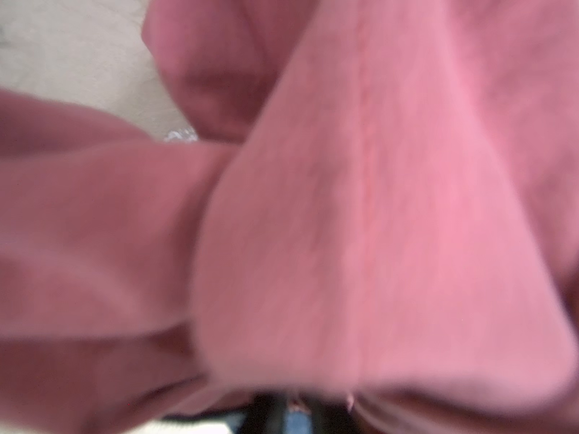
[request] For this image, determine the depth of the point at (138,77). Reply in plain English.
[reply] The point at (138,77) lies at roughly 12.0 centimeters from the camera.
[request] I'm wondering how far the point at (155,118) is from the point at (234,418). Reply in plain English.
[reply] Between the point at (234,418) and the point at (155,118), the distance is 13.5 centimeters.
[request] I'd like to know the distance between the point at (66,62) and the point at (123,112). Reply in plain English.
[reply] The direct distance between the point at (66,62) and the point at (123,112) works out to 3.3 centimeters.
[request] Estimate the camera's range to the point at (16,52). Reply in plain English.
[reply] The depth of the point at (16,52) is 11.5 centimeters.
